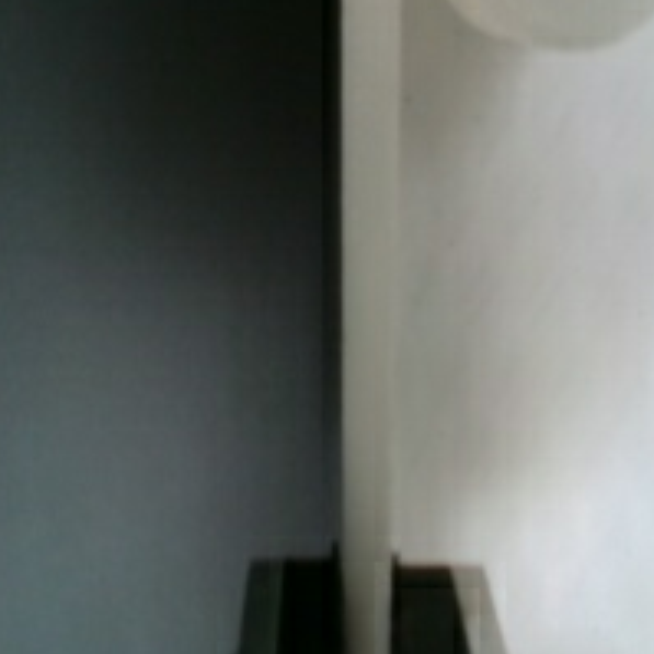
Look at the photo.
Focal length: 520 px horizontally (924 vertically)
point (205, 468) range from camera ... 0.106 metres.
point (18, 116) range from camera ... 0.095 metres.
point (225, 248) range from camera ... 0.097 metres.
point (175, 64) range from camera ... 0.092 metres.
